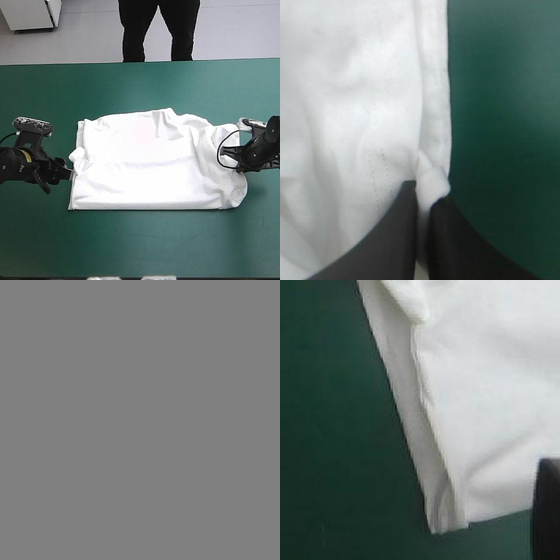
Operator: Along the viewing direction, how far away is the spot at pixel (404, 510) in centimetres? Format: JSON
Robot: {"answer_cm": 29.0}
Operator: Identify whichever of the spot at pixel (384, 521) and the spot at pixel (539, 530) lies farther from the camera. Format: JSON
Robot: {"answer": "spot at pixel (384, 521)"}
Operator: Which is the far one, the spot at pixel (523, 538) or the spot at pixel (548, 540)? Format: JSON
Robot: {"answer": "spot at pixel (523, 538)"}
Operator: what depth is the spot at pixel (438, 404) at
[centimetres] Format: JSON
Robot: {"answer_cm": 27.8}
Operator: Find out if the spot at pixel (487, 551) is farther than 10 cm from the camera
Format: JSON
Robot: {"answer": true}
